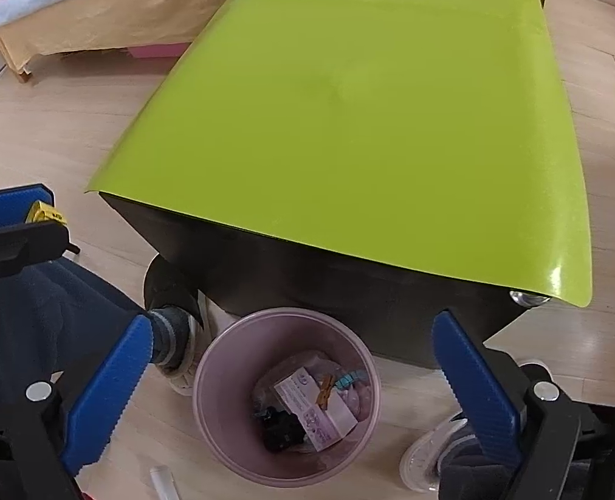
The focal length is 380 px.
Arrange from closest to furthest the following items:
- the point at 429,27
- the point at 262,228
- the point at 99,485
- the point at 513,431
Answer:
the point at 513,431 < the point at 262,228 < the point at 429,27 < the point at 99,485

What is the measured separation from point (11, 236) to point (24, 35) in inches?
57.81

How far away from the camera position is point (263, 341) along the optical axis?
0.492 meters

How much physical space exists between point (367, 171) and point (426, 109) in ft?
0.295

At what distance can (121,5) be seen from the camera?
29.82 inches

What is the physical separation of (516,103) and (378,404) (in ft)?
1.092

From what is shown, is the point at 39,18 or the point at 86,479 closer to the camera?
the point at 86,479

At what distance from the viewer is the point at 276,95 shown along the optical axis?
33.9 cm

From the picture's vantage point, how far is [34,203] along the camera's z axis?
0.139m

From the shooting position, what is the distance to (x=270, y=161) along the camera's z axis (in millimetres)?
304

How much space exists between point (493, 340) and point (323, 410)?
0.310 metres

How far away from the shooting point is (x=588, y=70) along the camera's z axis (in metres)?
0.807

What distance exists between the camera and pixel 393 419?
0.546 meters

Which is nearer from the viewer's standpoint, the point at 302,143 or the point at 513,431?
the point at 513,431

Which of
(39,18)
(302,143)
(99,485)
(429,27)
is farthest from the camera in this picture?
(39,18)

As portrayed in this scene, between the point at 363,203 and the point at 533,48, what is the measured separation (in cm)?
31.1

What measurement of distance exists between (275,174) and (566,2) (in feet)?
5.136

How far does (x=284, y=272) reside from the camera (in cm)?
34.1

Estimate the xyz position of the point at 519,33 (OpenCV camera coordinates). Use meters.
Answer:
(0.268, -0.258, 0.350)

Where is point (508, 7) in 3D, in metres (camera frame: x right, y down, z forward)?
(0.282, -0.320, 0.376)

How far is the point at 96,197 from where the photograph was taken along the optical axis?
839mm

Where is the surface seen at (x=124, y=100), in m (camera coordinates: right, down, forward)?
(-0.574, -0.461, 1.002)

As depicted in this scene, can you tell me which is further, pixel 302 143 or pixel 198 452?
pixel 198 452
